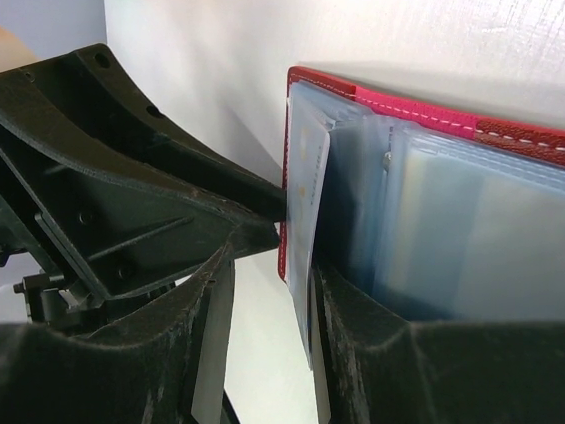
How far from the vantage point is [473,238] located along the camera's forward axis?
3.98 inches

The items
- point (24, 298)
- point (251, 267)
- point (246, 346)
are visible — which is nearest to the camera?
point (251, 267)

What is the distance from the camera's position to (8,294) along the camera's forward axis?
1.350ft

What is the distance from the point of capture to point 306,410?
0.21 m

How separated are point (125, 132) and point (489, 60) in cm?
14.9

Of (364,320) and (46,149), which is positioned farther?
(46,149)

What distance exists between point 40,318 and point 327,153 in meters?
0.43

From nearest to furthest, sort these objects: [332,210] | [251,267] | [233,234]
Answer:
[332,210], [233,234], [251,267]

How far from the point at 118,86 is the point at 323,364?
153 mm

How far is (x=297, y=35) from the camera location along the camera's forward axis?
158mm

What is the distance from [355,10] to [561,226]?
0.296 ft

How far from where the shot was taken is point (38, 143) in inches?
5.37

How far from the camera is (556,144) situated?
0.273 feet

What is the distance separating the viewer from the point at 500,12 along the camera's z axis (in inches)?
3.50

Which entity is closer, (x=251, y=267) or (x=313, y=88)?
(x=313, y=88)

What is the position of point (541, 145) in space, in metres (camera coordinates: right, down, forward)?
(0.058, -0.015, 0.086)

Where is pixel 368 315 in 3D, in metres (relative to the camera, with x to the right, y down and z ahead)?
(0.018, 0.022, 0.083)

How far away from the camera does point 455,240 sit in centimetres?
10.5

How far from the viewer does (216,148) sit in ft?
0.84

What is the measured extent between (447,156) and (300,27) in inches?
3.50

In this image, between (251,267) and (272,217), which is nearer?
(272,217)

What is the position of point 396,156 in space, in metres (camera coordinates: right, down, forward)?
(0.032, -0.016, 0.109)
